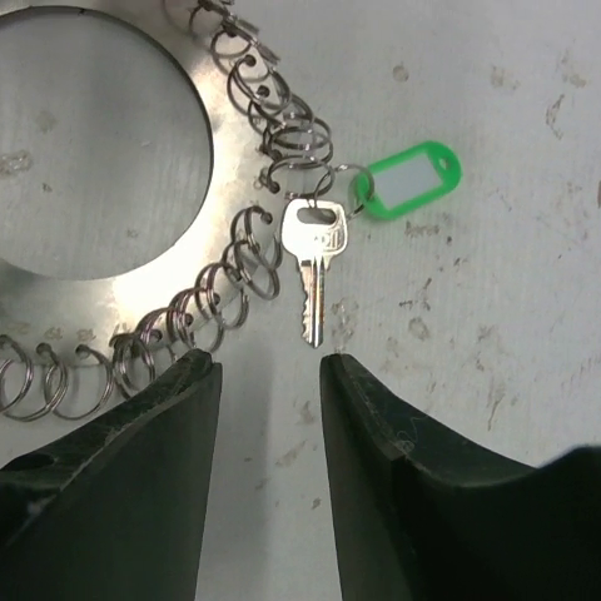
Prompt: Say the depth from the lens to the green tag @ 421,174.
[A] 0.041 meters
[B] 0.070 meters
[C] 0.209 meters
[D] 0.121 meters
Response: C

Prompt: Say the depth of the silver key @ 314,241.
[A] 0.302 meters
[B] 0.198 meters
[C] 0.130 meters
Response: B

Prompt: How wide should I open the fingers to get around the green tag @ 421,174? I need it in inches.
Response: 0.8 inches

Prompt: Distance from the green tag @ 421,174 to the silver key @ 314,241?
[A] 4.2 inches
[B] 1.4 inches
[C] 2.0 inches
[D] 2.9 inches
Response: C

